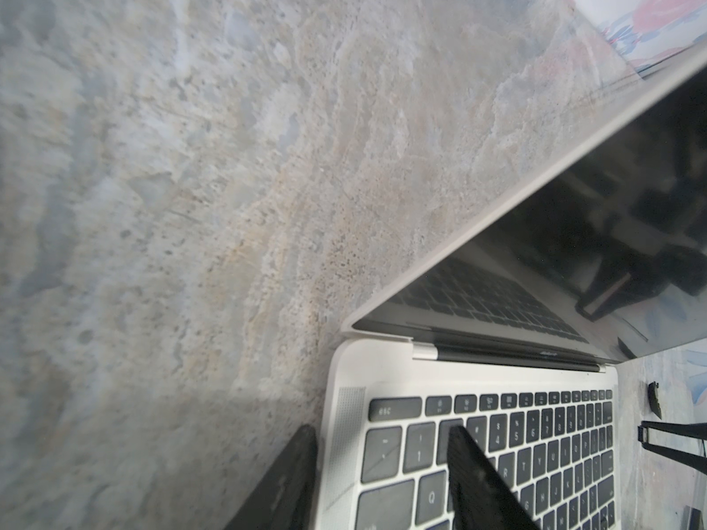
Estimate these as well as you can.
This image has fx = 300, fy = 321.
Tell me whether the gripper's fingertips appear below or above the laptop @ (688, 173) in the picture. Below
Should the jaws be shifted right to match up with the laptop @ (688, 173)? Yes
